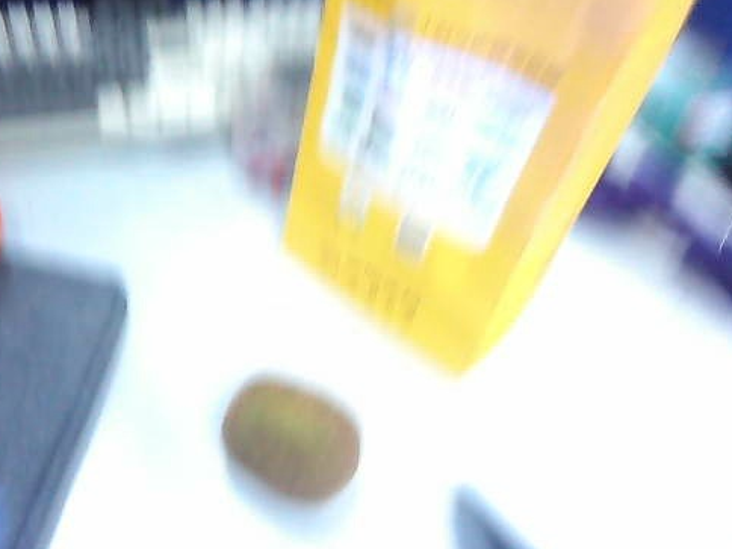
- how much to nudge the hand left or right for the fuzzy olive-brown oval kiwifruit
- right by 0.9 centimetres
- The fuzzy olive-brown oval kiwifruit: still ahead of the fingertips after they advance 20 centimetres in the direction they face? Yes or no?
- no
